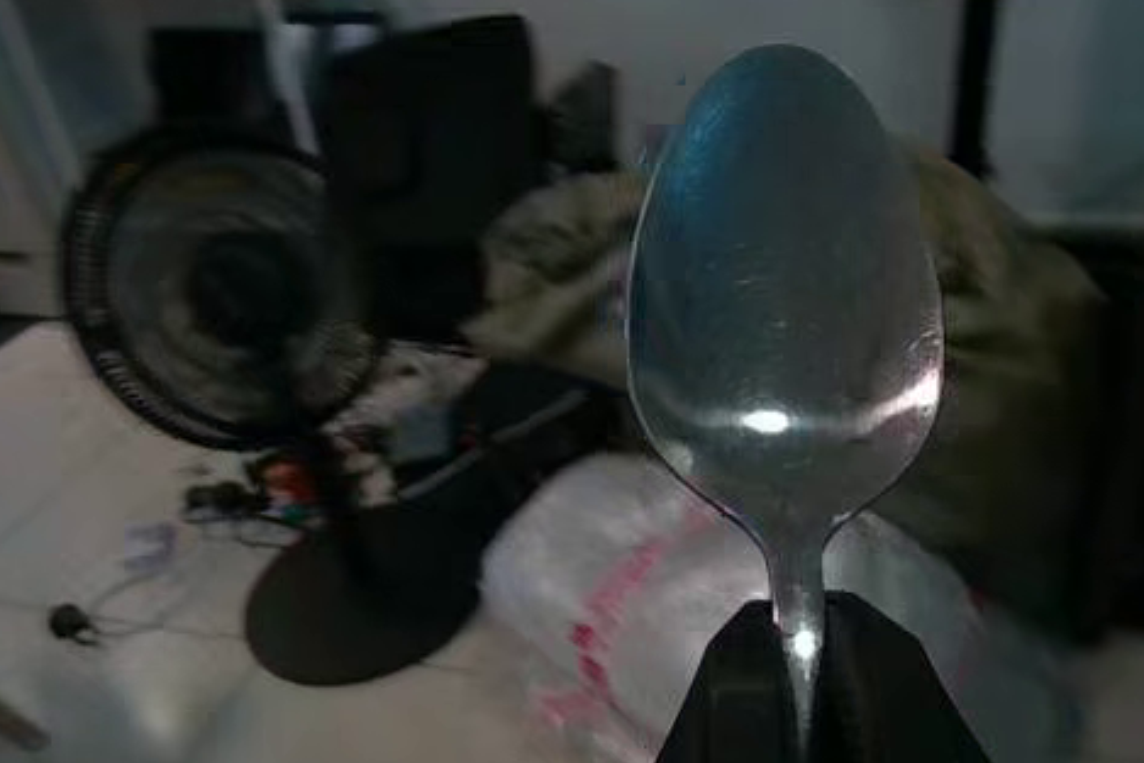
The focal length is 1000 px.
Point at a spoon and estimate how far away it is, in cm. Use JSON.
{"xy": [786, 337], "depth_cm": 11.9}
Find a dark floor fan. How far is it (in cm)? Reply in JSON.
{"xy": [210, 283], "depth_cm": 97.0}
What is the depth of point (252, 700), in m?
1.167
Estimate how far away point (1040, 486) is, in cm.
95.3
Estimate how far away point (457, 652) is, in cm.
118.8
